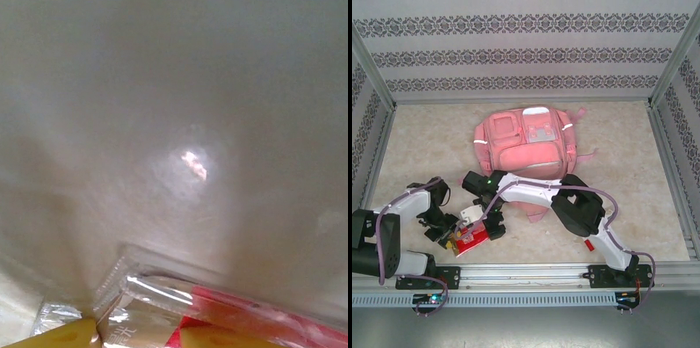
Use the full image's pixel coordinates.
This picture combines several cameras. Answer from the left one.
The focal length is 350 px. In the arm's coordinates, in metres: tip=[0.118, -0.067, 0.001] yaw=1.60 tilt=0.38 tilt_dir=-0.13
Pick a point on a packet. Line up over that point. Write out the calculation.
Packet: at (149, 341)
Going straight down, the gripper lands at: (146, 334)
Offset right in the image ≈ 0.001 m
Offset up in the image ≈ 0.007 m, ignoring height (the point only appears below the landing spot because of the viewpoint)
Image right, in the arm's axes = (cos(yaw), sin(yaw)) = (cos(1.60), sin(1.60)) = (-0.029, 1.000)
Image up, in the arm's axes = (-sin(yaw), cos(yaw)) = (-1.000, -0.029)
Move = offset right × image right + offset up × image up = 0.001 × (-0.029, 1.000) + 0.007 × (-1.000, -0.029) = (-0.007, 0.001) m
New position = tip + move = (0.118, -0.067) + (-0.007, 0.001) = (0.111, -0.066) m
Distance to move = √((-0.007)² + 0.001²) = 0.007 m
Already lined up (within 0.02 m)? 0.007 < 0.02, so yes
